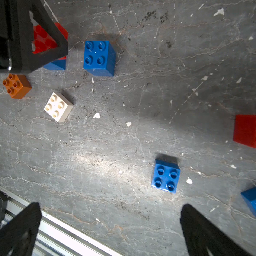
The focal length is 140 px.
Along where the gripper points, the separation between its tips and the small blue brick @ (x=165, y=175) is 8 cm.
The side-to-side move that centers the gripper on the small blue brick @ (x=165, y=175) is 7 cm right.
